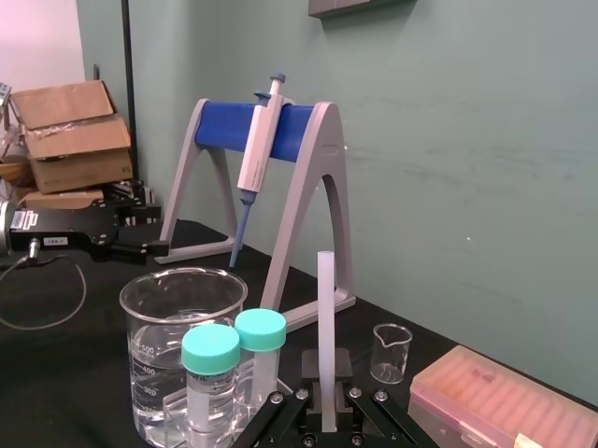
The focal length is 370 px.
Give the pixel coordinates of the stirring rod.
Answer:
(325, 307)

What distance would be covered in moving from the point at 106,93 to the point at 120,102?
21.3 centimetres

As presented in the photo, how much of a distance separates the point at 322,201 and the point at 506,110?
44.9 cm

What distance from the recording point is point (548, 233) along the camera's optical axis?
59.0 cm

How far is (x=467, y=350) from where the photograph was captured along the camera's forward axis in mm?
346

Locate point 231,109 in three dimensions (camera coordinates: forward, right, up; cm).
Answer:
(54.1, -10.5, 17.8)

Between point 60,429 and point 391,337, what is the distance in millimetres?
309

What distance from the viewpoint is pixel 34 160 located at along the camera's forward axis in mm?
1558

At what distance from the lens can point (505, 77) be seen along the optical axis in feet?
1.970

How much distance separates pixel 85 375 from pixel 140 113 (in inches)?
61.54

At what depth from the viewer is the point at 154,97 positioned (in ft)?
5.035

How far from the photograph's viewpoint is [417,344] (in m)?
0.445

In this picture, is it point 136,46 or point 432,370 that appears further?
point 136,46

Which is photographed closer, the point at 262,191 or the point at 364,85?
the point at 364,85

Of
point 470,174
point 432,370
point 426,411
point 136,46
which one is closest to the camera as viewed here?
point 426,411

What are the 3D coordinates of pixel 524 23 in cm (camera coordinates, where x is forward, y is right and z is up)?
(57.1, 34.7, 32.3)

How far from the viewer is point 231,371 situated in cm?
21.4

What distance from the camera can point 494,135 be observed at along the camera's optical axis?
0.625 metres
